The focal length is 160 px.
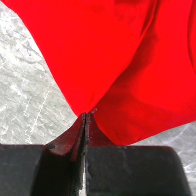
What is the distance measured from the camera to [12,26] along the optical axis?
208mm

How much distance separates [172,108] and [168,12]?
0.09m

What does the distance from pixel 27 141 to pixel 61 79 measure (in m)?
0.14

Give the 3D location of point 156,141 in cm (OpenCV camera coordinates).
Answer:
(7.2, 5.3, 19.9)

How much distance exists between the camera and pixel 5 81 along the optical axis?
0.24 meters

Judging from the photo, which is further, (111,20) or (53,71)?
(53,71)

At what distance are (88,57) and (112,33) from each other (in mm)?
37

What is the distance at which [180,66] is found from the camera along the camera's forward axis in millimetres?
157

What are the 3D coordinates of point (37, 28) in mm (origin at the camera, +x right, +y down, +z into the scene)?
(-72, -82, 186)

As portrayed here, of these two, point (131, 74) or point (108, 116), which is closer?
point (131, 74)

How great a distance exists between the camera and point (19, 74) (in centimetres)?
23.2

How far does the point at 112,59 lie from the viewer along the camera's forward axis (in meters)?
0.17

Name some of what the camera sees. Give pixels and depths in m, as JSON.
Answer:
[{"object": "cloth", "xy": [130, 61], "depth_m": 0.168}]

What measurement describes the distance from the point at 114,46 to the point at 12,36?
145 millimetres

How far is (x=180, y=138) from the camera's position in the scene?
0.618 ft

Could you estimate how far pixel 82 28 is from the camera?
0.17m

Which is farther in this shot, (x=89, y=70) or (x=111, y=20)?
(x=89, y=70)

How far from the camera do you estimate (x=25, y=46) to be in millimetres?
212
